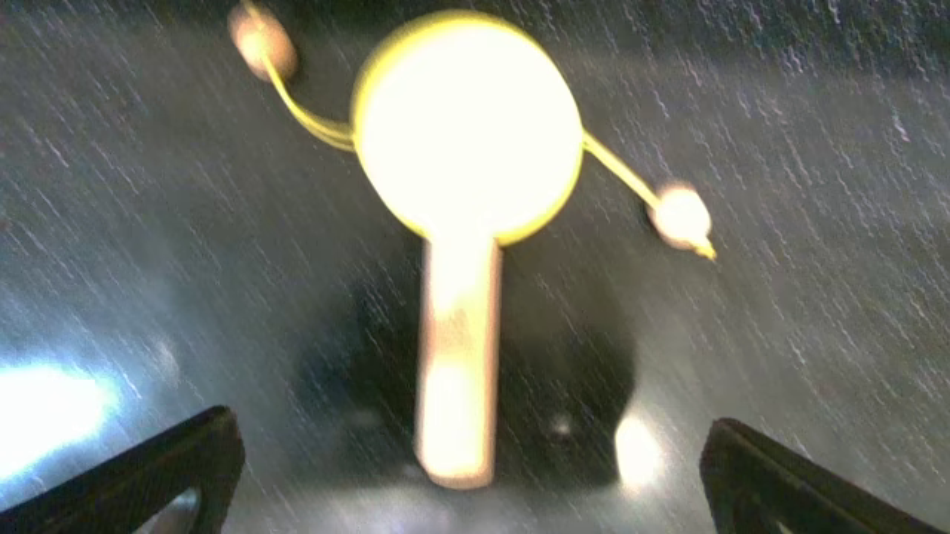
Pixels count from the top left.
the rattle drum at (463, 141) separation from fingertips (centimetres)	6.0
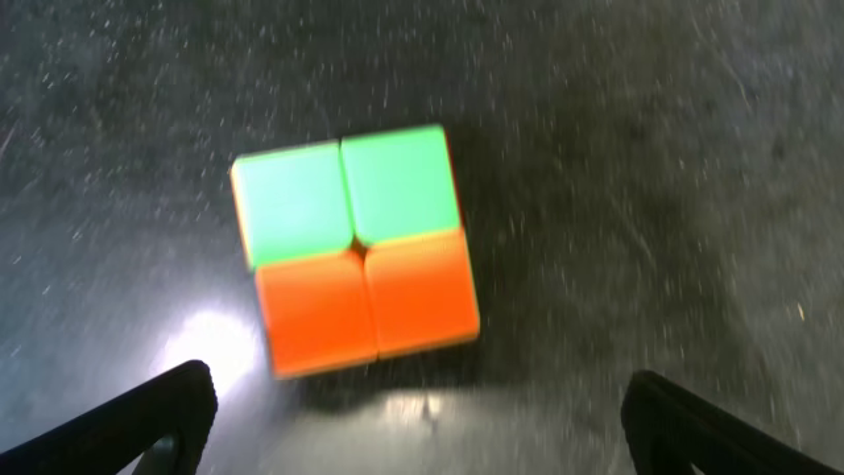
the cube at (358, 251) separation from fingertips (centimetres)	3.3
